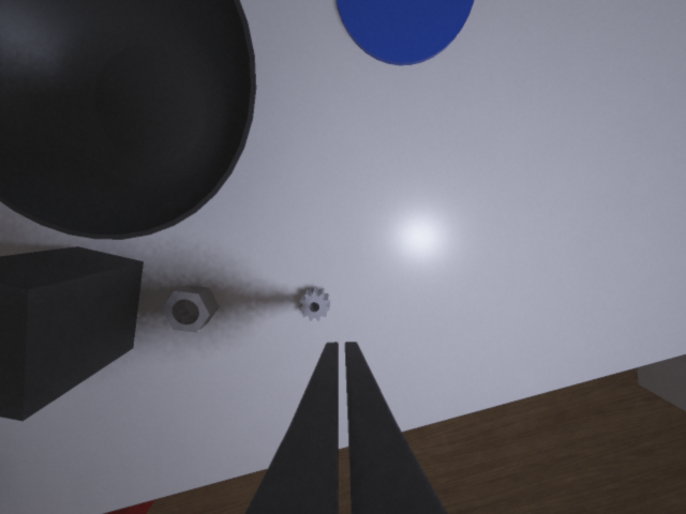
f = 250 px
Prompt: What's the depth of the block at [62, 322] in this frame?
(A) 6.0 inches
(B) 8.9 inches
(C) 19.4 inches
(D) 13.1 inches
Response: A

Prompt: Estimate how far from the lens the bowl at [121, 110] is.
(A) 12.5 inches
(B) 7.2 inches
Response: B

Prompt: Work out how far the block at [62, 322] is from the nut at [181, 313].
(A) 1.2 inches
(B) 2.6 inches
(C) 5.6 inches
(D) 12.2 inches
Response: B

